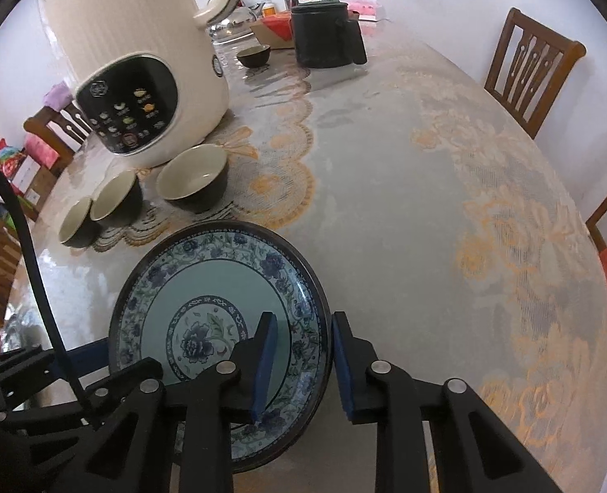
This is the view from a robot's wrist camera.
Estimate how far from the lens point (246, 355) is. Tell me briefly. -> The z-distance from the camera to point (246, 355) is 8.7 cm.
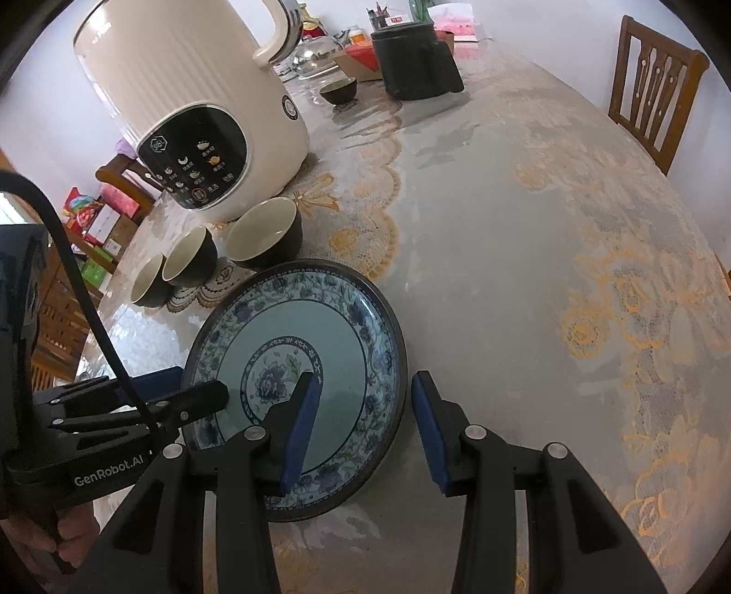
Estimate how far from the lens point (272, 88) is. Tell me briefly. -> The z-distance from the camera to point (272, 88) is 19.5 cm.
